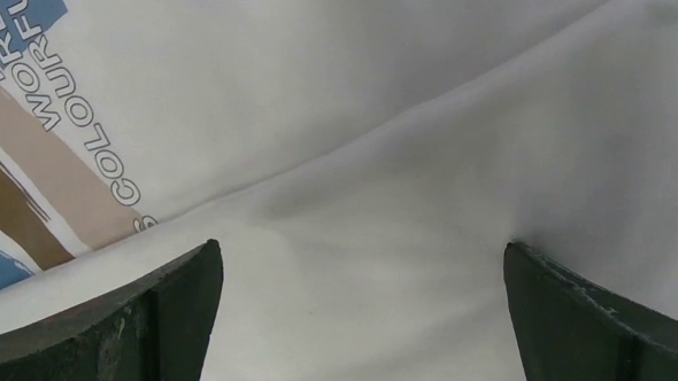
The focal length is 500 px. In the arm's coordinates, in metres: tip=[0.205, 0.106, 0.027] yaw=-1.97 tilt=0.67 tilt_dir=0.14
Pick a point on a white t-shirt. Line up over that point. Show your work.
White t-shirt: pixel (367, 90)
Spot straight below the gripper: (381, 232)
Error right in the picture ≈ -0.004 m
Error up in the picture ≈ 0.046 m
Picture right, in the arm's axes = (cos(yaw), sin(yaw)) = (cos(-1.97), sin(-1.97)) = (-0.389, -0.921)
Picture up, in the arm's axes = (-sin(yaw), cos(yaw)) = (0.921, -0.389)
Move = error right * picture right + error up * picture up = -0.004 * (-0.389, -0.921) + 0.046 * (0.921, -0.389) = (0.044, -0.014) m
New position = tip + move = (0.205, 0.106) + (0.044, -0.014) = (0.249, 0.092) m
Distance to move = sqrt(0.044^2 + (-0.014)^2) = 0.046 m
Lined up already (within 0.02 m)? 0.046 >= 0.02, so no
